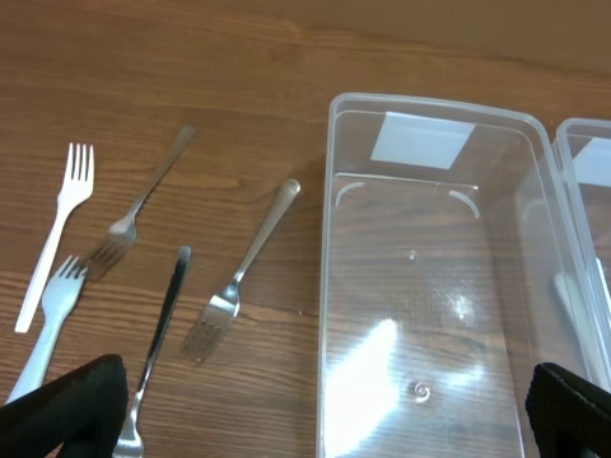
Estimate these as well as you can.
### From which side should air be blown at the slim white plastic handle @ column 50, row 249 to move it toward the photo's middle, left or right?
left

### To centre the slim white plastic handle in view, should the wrist camera pan right or left?
left

